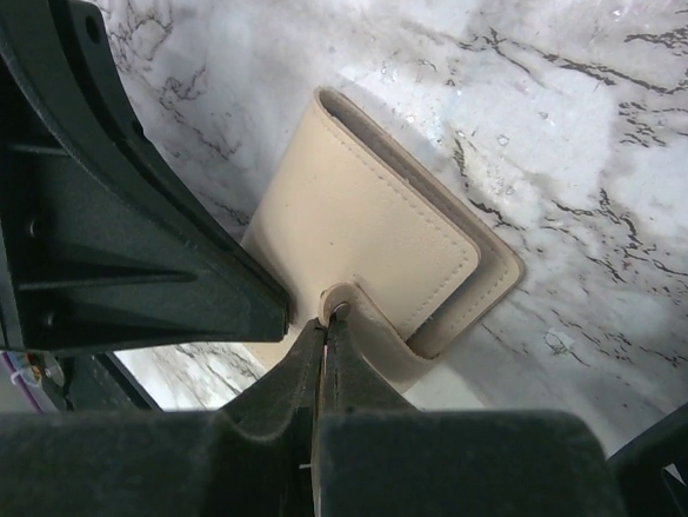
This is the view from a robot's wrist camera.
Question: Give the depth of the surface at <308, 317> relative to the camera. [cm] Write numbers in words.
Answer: Sixteen centimetres

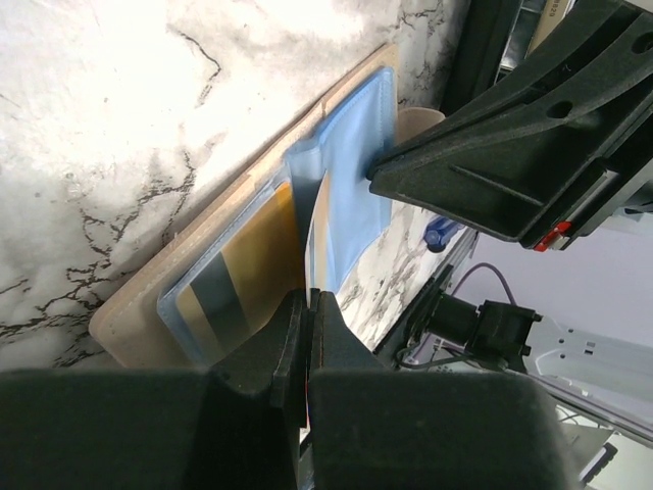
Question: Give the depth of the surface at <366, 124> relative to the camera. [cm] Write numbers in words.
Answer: Seventeen centimetres

